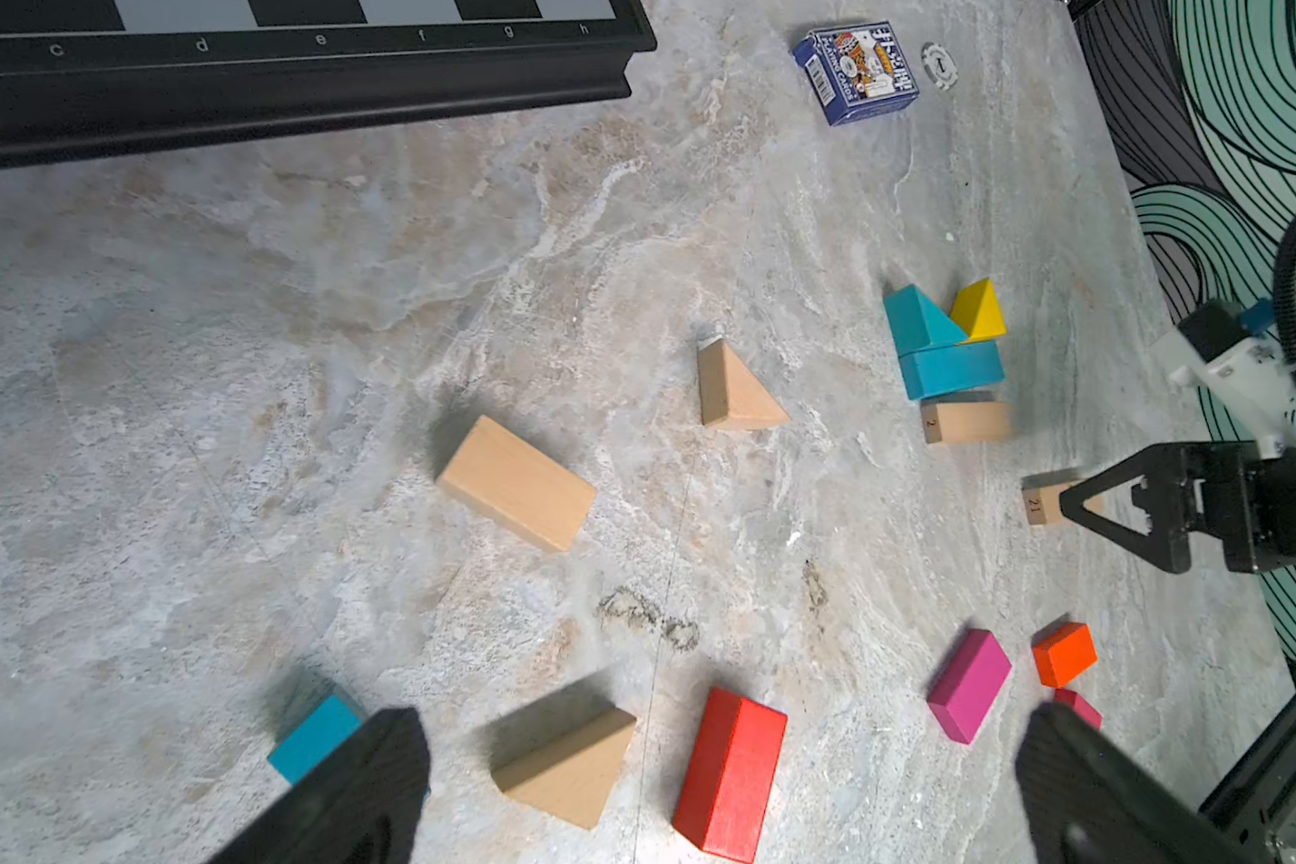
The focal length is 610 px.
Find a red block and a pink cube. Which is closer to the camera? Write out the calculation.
Red block: at (720, 819), depth ≈ 26.4 cm
Pink cube: at (979, 667), depth ≈ 37.4 cm
Comparison: 26.4 < 37.4
Closer to the camera: red block
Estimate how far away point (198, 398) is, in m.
0.23
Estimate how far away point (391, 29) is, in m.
0.26
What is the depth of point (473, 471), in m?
0.25
